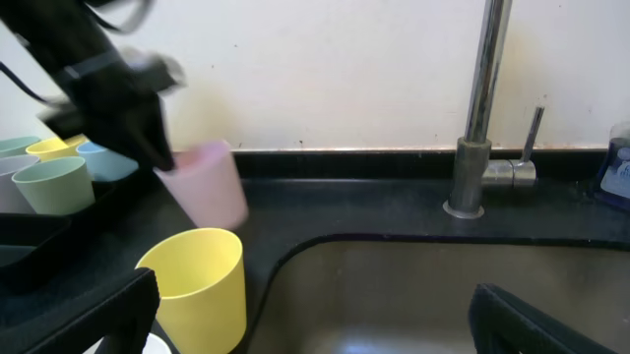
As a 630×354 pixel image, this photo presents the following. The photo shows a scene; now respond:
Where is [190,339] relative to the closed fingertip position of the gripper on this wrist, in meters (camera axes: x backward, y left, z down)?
(-0.129, 0.087, 0.078)

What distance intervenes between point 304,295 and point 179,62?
0.37m

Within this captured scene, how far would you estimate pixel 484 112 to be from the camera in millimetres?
342

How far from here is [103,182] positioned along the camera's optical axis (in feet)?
1.53

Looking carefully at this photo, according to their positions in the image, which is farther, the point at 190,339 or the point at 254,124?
the point at 254,124

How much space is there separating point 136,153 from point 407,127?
34.7 centimetres

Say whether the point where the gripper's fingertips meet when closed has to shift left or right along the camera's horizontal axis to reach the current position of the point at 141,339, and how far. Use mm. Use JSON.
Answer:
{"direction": "left", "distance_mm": 48}

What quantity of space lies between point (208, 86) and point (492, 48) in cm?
36.9

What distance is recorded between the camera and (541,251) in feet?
1.14

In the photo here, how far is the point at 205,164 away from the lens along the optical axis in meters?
0.33

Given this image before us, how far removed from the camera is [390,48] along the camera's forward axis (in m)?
0.42

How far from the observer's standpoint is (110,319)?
75 mm

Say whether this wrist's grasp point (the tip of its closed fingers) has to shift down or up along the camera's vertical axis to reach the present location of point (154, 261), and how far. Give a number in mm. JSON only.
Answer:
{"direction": "down", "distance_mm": 26}

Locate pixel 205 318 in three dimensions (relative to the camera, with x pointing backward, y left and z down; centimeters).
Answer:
(-21.8, 7.4, 9.4)

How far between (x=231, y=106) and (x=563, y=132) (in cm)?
47.7

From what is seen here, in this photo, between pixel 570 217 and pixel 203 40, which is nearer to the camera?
pixel 570 217

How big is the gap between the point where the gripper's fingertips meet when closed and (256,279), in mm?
242

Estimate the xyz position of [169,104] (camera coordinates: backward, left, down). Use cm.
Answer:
(-49.7, 22.2, -11.7)

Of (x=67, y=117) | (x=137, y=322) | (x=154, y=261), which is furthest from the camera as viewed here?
(x=67, y=117)

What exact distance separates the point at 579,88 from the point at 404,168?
24.9 centimetres

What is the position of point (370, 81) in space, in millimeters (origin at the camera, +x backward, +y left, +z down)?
(-445, -79, -137)

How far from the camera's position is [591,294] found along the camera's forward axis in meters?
0.34

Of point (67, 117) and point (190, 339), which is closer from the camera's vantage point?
point (190, 339)

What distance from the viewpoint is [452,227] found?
1.219ft

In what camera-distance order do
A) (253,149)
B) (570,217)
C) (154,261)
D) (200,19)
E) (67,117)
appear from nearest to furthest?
(154,261) → (67,117) → (570,217) → (200,19) → (253,149)

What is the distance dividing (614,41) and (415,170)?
28.3cm

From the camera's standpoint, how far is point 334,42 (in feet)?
1.41
